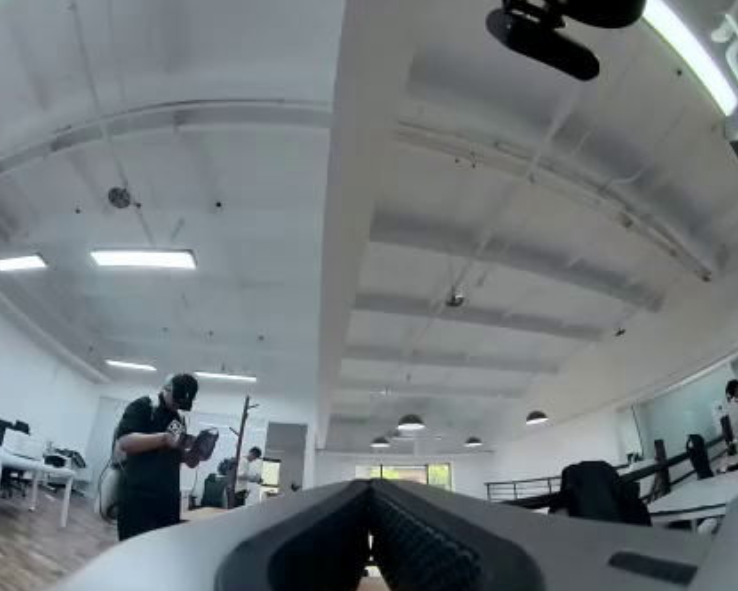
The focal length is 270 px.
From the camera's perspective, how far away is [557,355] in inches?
206.55

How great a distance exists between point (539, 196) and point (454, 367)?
375.6 cm

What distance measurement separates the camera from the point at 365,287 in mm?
3685

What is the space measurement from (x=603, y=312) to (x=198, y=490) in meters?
8.077

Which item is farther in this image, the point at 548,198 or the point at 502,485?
the point at 502,485

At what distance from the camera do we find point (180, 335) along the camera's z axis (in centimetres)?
442.3

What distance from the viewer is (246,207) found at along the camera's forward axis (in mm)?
2591

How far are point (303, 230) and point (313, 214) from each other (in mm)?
242

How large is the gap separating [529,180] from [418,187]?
962mm

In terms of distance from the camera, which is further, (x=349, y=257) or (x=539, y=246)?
(x=539, y=246)

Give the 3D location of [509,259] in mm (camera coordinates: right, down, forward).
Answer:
(1656, -477, 3029)

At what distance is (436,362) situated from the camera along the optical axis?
506.2 centimetres

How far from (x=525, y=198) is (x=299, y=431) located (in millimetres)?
5372

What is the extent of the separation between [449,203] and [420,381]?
429.7cm

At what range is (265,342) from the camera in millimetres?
4691

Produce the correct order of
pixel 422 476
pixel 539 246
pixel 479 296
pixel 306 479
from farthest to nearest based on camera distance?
pixel 422 476
pixel 306 479
pixel 479 296
pixel 539 246

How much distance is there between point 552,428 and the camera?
528.8cm

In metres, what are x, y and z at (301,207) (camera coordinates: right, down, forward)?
(-0.661, -0.885, 2.640)

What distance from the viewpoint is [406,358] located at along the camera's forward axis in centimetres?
493.0

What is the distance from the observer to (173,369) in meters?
4.823

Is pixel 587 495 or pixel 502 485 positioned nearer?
pixel 587 495

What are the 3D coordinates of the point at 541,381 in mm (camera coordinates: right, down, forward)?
(4498, 2071, 5981)

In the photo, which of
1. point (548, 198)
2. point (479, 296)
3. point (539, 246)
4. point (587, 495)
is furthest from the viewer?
point (479, 296)
